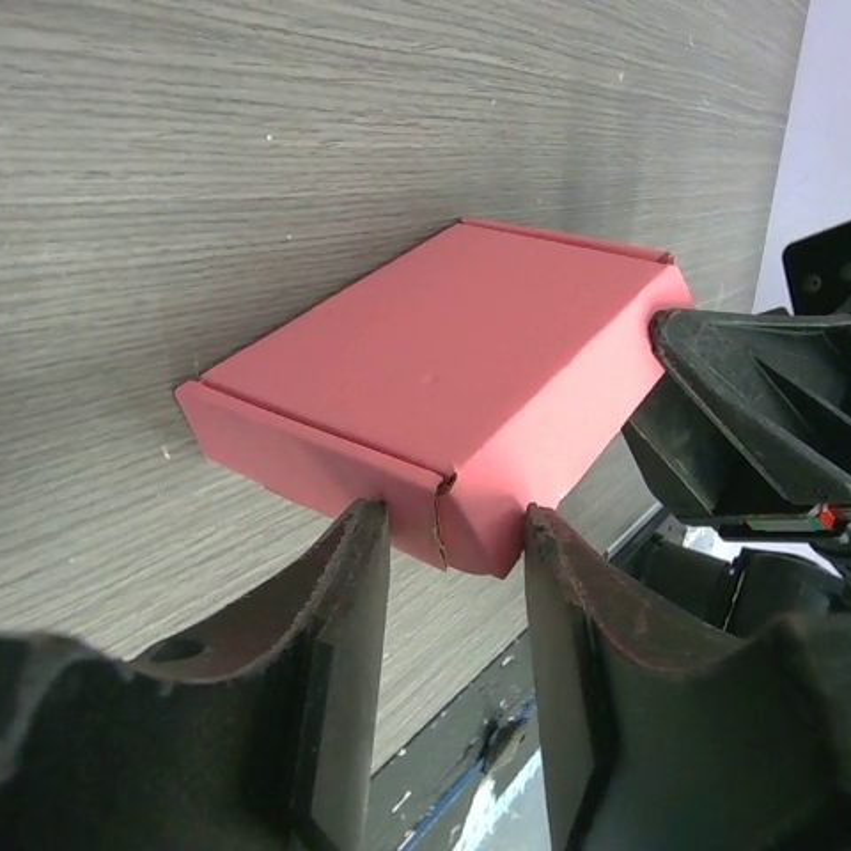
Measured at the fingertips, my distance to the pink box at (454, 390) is 2.9 centimeters.
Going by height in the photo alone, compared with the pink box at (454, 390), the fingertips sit lower.
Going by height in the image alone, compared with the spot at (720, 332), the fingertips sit lower.
